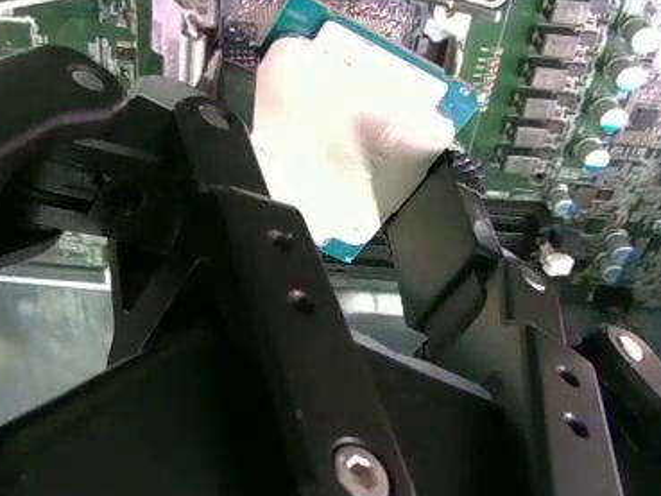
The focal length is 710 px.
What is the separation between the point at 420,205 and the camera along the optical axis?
152mm

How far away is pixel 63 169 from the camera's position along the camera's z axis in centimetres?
9.7

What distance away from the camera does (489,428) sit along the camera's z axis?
90mm

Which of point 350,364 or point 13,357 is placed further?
point 13,357

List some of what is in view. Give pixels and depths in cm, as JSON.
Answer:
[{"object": "cpu", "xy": [350, 138], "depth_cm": 14.6}]

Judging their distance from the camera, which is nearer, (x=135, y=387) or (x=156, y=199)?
(x=135, y=387)

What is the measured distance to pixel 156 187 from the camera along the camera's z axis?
104 mm

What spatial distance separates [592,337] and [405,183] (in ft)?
0.172

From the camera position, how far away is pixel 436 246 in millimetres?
140

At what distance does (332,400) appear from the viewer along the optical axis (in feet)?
0.227

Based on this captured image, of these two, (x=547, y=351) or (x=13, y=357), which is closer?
(x=547, y=351)

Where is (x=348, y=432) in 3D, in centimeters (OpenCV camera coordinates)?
(0.2, 1.7, 6.7)

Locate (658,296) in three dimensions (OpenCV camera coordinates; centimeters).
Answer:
(12.3, 1.8, 27.9)

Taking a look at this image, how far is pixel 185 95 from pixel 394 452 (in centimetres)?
7.5

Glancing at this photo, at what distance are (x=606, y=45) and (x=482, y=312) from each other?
0.422 feet

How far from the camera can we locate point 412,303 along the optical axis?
14.0 cm

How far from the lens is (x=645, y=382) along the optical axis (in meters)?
0.109

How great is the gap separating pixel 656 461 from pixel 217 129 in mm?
77
